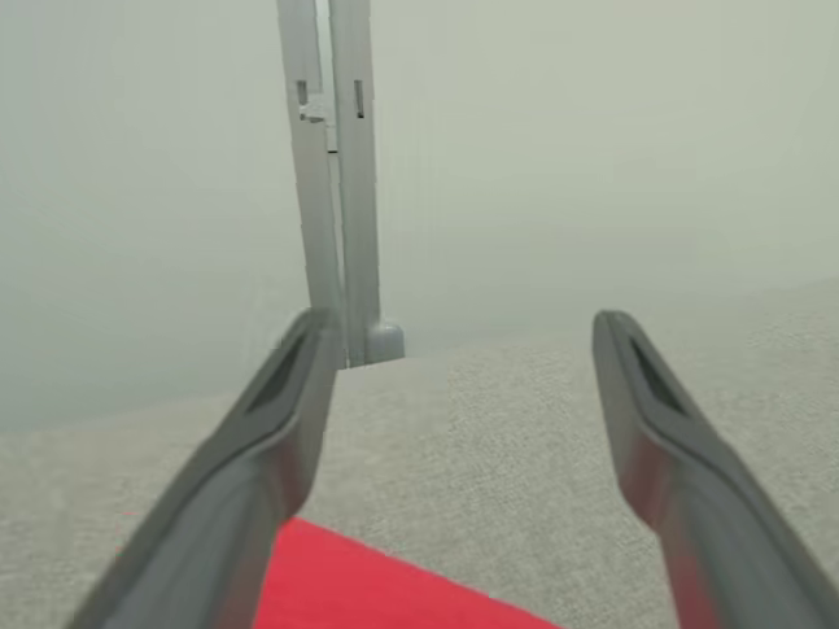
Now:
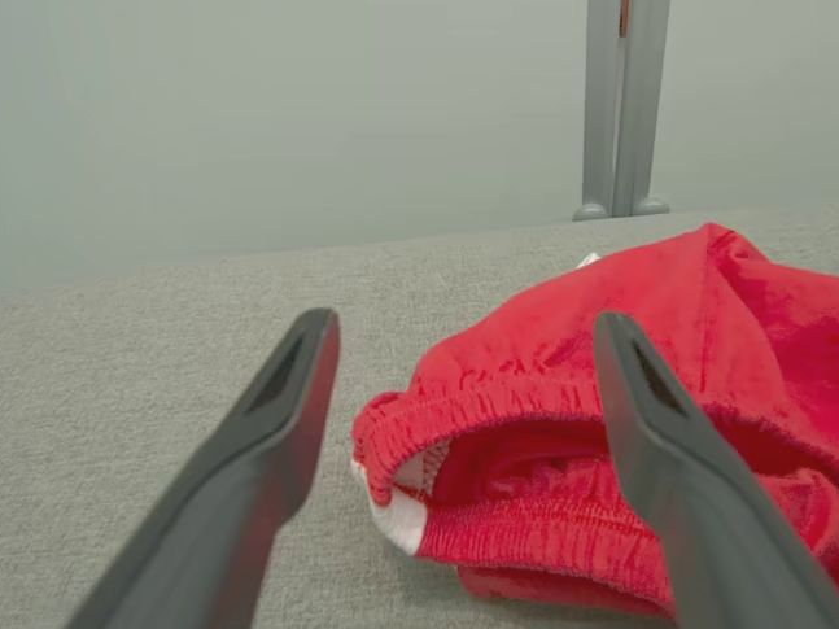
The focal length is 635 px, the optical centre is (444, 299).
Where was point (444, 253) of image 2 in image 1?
[79, 455]
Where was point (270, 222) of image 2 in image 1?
out of view
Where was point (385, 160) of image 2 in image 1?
[87, 303]
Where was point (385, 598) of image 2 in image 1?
out of view
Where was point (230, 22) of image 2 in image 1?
out of view
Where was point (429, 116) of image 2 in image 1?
[134, 255]
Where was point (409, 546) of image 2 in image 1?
out of view
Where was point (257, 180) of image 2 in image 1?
out of view
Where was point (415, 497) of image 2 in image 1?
out of view
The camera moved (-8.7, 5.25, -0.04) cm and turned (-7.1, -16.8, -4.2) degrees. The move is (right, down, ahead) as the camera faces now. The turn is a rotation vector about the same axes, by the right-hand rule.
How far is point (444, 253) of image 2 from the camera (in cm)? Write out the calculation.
In image 1: (79, 455)
Lens distortion: small
Without the rotation = (79, 455) rotated by (7.1, 16.8, 4.2) degrees = (295, 344)
Disparity in x = 295 - 444 = -149 px
Pixels from centre = 295 - 444 = -149 px
Depth = (focal length * move right - pixels from centre * move ahead) / disparity = (635 * (-8.7) - (-149) * (-0.04)) / (-149) = (-5524.5 - 5.96) / (-149) = -5530.46 / (-149) = 37.1 cm
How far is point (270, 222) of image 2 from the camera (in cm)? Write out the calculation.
In image 1: out of view, so can't triangulate
Depth by eye: about 69.2 cm
